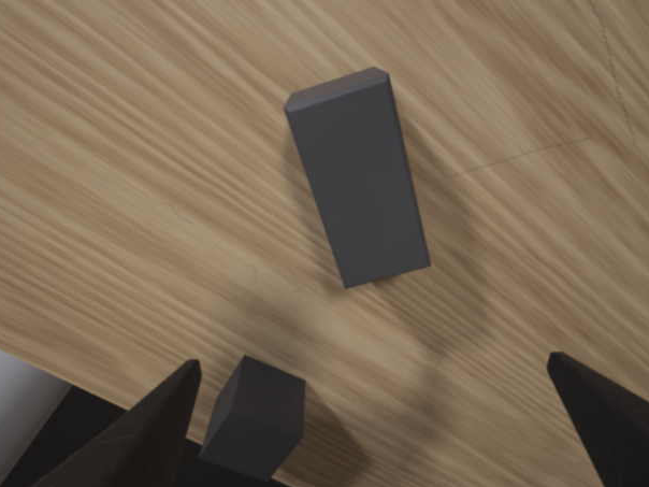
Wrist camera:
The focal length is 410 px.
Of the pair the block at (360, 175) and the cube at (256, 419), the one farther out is the cube.
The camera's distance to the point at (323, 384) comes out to 7.5 inches.
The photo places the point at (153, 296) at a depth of 6.7 inches.
